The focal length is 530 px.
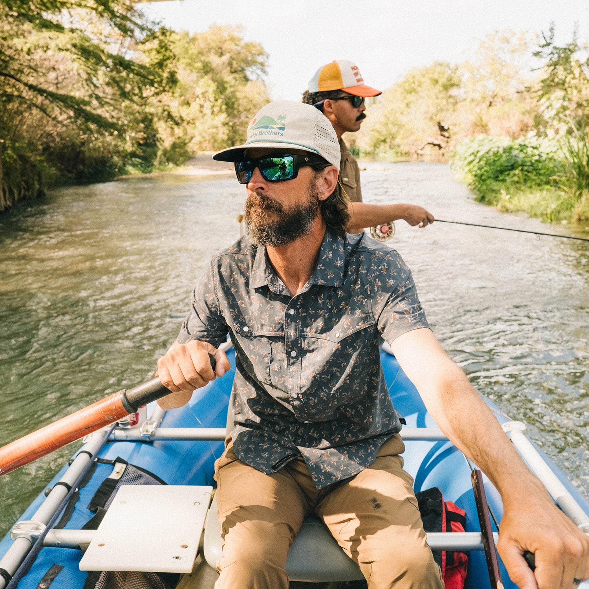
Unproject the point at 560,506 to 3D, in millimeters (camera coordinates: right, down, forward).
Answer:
(837, 667, 1672)

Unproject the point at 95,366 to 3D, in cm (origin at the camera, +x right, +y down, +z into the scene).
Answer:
(-171, 62, 455)

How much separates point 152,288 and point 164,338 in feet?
5.84

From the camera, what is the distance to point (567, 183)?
10.1 metres

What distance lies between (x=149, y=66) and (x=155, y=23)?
1207 millimetres

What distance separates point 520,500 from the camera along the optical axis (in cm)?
92

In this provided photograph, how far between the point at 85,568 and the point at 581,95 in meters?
12.3

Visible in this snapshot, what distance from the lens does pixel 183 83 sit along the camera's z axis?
3228 cm

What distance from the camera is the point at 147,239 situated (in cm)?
968

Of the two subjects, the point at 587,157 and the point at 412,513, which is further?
the point at 587,157

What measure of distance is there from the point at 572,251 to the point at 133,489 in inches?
319

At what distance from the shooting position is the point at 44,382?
4.26 meters

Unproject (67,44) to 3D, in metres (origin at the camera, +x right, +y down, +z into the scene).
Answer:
(-4.39, -4.83, 10.28)

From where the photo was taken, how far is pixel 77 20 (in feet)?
41.8

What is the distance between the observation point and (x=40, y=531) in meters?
1.53

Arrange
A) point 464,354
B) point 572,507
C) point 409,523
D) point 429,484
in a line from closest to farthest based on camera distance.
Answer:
point 409,523 → point 572,507 → point 429,484 → point 464,354

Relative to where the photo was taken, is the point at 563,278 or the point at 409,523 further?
the point at 563,278

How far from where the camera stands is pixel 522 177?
12.7m

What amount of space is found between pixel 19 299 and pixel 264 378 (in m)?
5.83

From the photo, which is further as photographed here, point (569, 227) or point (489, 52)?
point (489, 52)

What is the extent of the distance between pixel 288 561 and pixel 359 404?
452mm

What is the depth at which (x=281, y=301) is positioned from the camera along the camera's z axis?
5.16ft

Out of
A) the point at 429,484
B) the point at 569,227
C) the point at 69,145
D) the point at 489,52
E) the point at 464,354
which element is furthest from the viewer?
the point at 489,52
